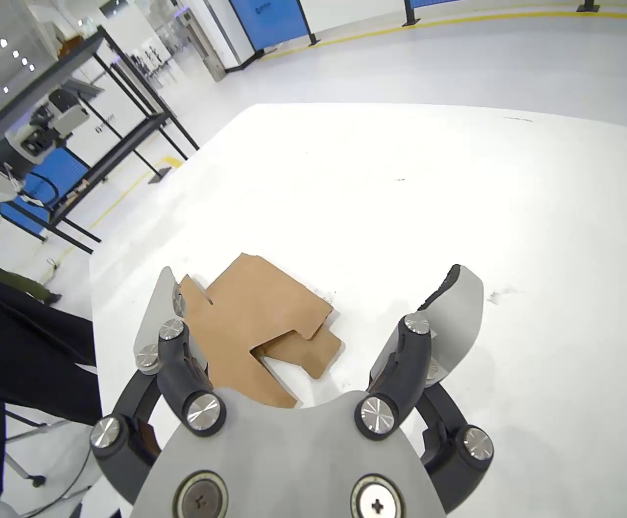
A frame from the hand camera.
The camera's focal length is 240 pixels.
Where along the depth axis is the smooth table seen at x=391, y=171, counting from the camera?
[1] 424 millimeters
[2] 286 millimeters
[2]
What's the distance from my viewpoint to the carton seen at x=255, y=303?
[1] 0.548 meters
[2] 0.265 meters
[2]
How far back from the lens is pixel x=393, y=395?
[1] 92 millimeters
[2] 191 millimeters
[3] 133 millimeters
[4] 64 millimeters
[4]
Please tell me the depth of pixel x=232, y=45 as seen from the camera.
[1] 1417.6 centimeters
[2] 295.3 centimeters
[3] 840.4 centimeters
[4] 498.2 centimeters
[2]
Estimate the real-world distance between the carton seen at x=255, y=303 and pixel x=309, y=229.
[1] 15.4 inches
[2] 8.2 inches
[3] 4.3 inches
[3]
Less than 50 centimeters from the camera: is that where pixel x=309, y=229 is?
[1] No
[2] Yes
[2]
